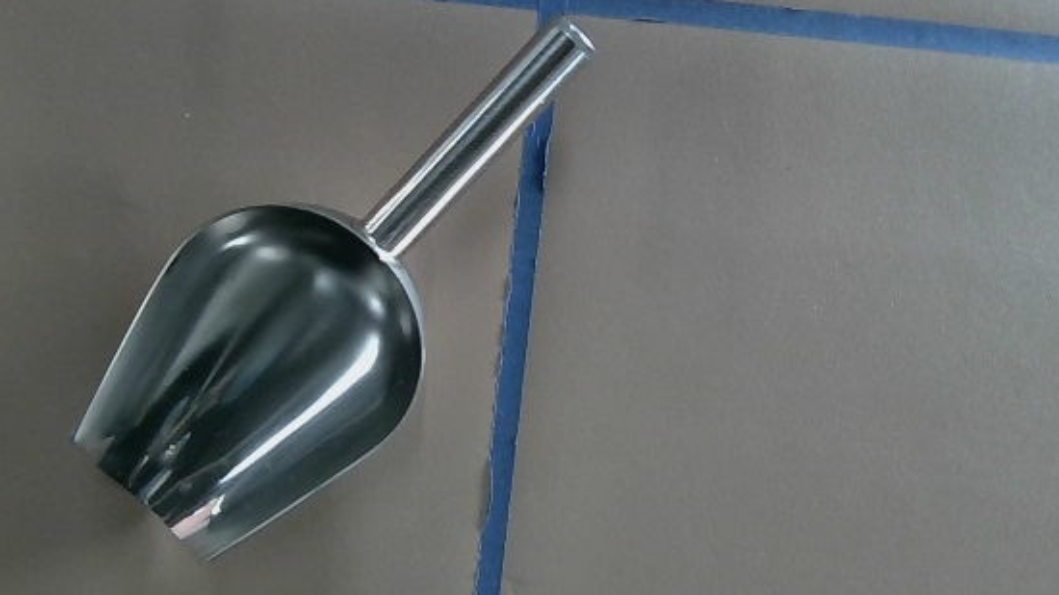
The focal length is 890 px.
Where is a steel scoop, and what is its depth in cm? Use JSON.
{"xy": [255, 374], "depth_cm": 31.5}
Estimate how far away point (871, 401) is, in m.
0.343
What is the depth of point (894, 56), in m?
0.329
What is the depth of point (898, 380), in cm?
34.2
